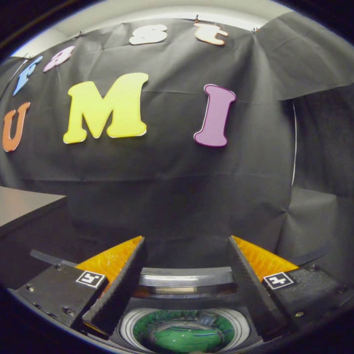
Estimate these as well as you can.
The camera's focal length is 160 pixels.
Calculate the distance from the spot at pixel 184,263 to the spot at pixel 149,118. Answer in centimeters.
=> 77.4 cm
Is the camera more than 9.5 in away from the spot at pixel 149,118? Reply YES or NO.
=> YES
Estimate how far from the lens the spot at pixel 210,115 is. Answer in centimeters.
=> 56.2 cm
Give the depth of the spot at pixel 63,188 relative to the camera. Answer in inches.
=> 21.9 in
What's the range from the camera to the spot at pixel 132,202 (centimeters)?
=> 60.4 cm
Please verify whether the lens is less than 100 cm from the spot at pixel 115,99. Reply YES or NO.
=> YES
